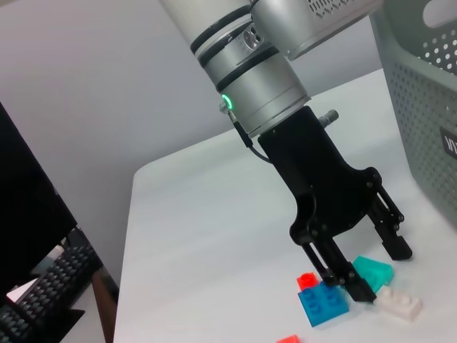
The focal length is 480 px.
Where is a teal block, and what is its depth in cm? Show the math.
Pixel: (374, 269)
Edges: (363, 256), (388, 285)
Size in pixels = √((388 − 363)² + (285 − 256)²) = 38 px
Real size ≈ 3.3 cm
Depth = focal length × real size / size in pixels = 480 × 3.3 / 38 = 41.7 cm
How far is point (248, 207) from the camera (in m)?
0.573
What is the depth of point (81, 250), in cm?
100.0
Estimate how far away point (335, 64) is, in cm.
83.9
